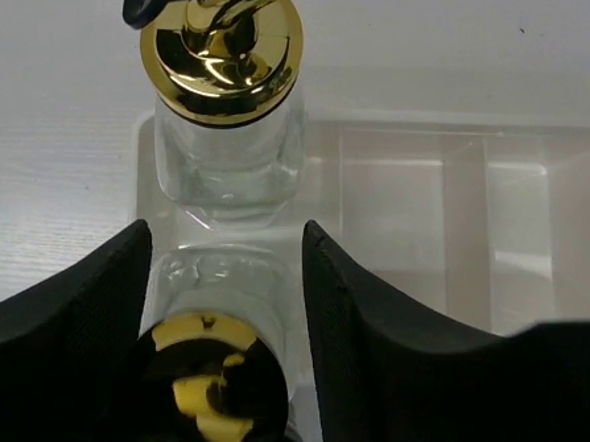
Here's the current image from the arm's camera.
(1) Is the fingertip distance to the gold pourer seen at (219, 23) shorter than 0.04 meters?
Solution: No.
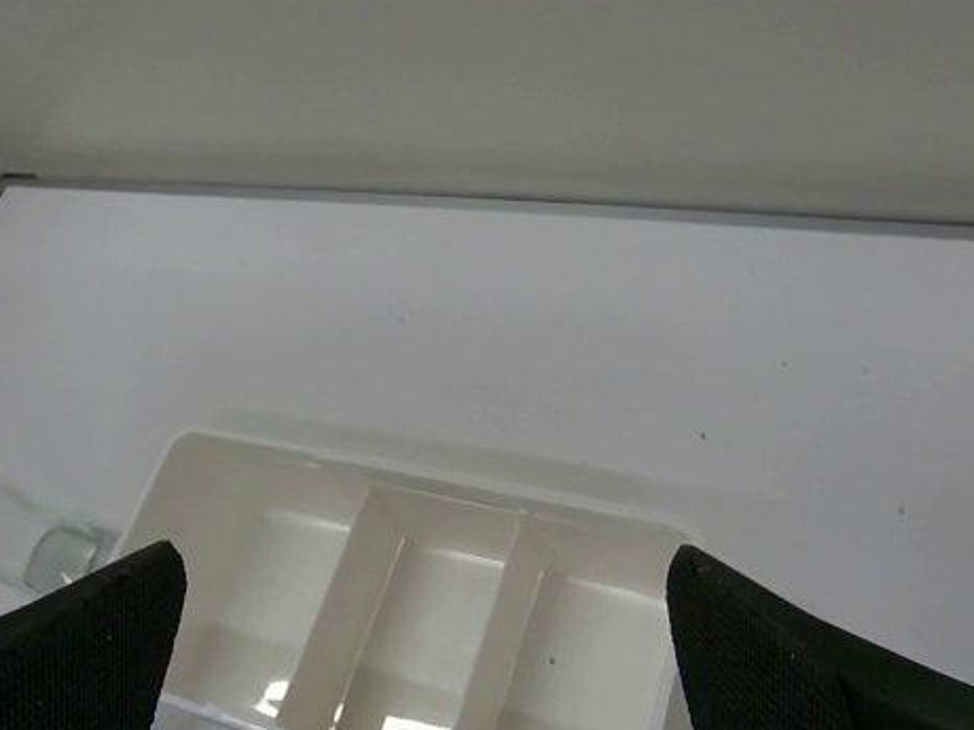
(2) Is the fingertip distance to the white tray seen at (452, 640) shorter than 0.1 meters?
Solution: No.
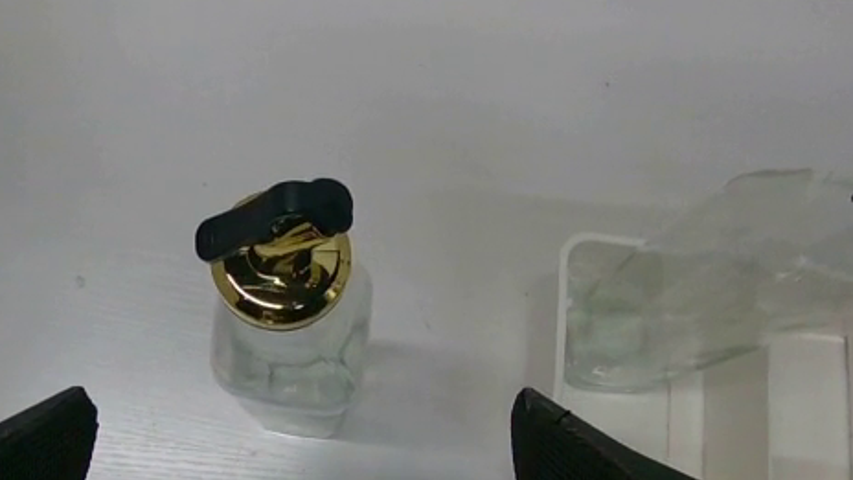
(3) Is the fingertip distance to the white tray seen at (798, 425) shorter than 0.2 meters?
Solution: No.
